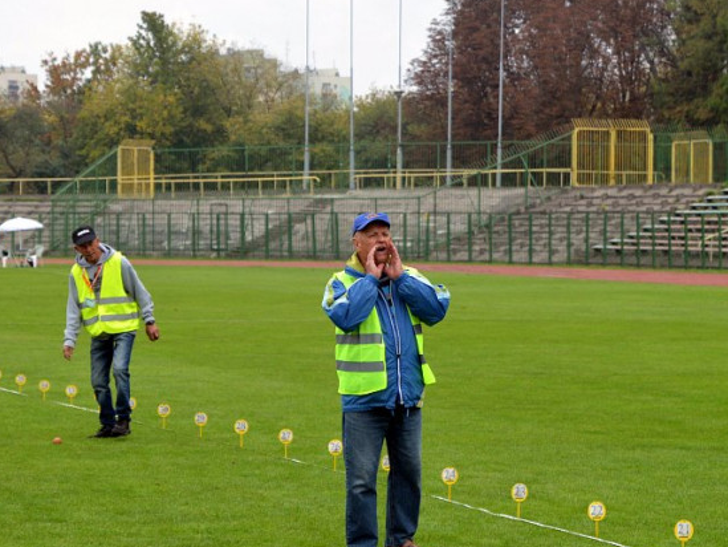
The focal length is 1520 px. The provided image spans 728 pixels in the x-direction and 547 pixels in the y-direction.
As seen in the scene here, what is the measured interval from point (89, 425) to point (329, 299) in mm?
6639

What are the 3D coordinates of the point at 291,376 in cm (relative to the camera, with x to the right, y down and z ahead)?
(-95, 134, 1983)

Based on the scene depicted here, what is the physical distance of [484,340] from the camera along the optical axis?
2506 centimetres

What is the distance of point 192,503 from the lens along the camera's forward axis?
11134 millimetres

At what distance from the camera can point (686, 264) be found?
5500 centimetres

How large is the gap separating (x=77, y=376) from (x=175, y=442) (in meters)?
6.17

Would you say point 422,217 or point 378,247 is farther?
point 422,217

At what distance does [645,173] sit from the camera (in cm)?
7123

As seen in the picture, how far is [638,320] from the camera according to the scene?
29.7 m

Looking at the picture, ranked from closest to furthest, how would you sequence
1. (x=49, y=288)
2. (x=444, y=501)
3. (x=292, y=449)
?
1. (x=444, y=501)
2. (x=292, y=449)
3. (x=49, y=288)

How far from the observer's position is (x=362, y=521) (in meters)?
9.38

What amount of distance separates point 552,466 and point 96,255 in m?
4.99

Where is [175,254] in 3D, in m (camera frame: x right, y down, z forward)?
(-9.15, -0.92, 74.15)

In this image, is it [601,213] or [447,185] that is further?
[447,185]

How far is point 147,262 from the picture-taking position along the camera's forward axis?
68326 mm

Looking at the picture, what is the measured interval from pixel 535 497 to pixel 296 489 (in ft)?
6.11

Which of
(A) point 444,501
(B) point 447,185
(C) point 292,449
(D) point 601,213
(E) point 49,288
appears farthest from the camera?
(B) point 447,185

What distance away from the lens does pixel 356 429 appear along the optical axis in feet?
30.9

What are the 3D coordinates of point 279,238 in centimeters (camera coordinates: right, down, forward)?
(-408, -168, 7325)

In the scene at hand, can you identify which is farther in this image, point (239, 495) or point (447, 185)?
point (447, 185)

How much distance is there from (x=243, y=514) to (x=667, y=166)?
206 feet

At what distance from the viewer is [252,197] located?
79.1 metres

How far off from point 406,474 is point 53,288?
115 ft
